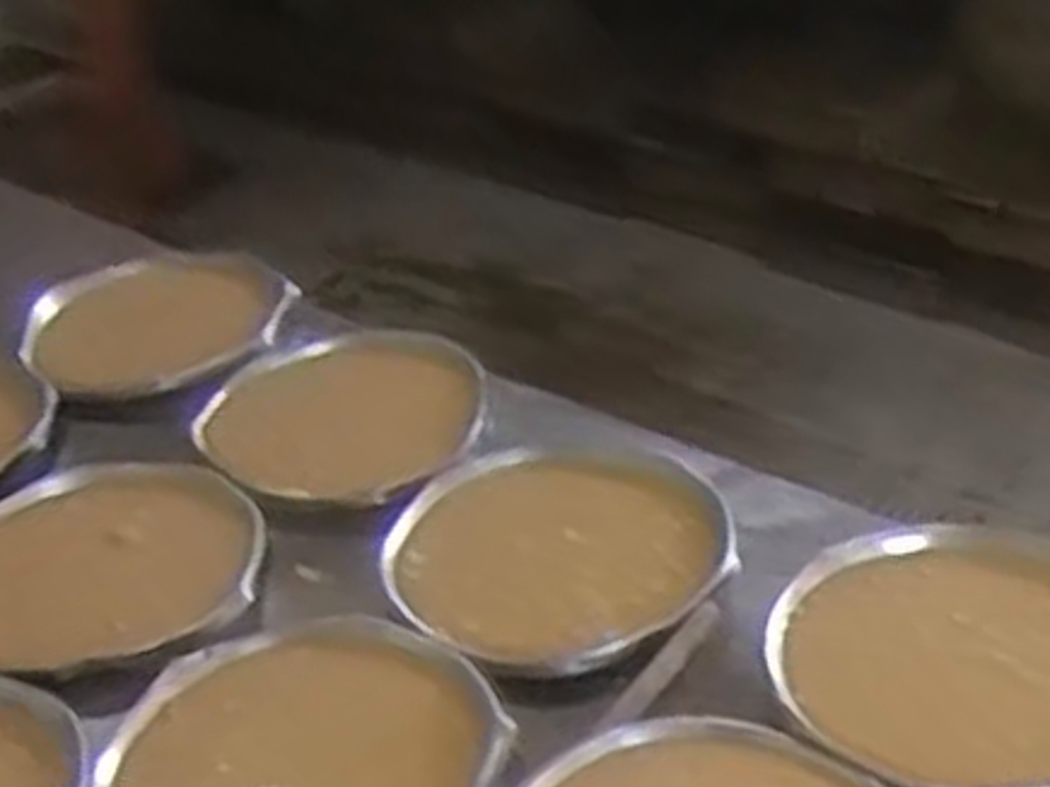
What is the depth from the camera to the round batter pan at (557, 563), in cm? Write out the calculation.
Edges: (382, 584), (735, 533)
Real span across the view ≈ 20.8 cm
Span in pixels = √((735 - 382)² + (584 - 533)²) = 357 px
Focal length ≈ 1600 px
Depth = focal length × real span / span in pixels = 1600 × 20.8 / 357 = 93.2 cm
